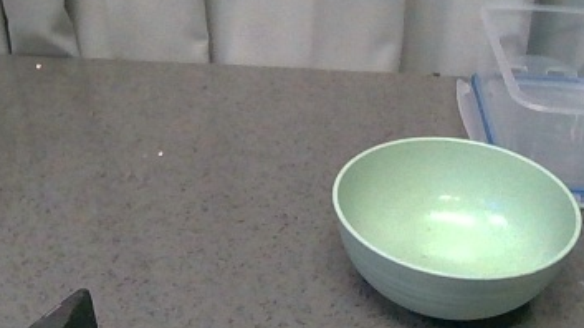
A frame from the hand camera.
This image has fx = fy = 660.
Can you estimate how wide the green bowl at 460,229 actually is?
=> 126 millimeters
